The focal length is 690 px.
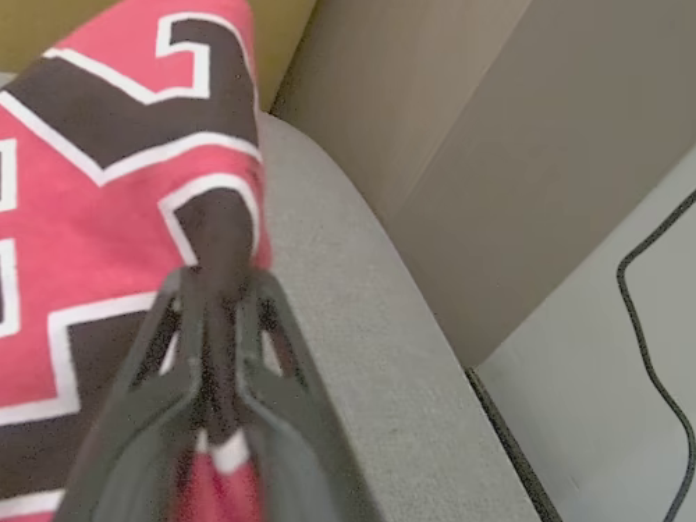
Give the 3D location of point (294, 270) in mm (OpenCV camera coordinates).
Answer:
(-27, 5, 349)

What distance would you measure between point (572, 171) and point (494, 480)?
294mm

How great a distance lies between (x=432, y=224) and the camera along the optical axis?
0.517 metres

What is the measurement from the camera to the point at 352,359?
32.3 cm

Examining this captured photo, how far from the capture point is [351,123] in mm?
503

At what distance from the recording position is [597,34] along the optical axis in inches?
17.15

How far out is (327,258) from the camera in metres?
0.370

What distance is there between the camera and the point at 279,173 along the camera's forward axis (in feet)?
1.336

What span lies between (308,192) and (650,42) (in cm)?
23.6

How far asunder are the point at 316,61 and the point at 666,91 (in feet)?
0.795

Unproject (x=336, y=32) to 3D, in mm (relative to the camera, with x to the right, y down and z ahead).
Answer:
(-9, -170, 511)

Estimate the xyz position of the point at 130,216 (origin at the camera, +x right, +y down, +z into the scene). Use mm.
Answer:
(-36, -7, 109)

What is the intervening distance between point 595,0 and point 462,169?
0.126 m

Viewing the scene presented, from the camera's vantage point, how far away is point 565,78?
0.454m

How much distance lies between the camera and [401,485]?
28.4cm

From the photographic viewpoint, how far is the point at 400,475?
11.29 inches
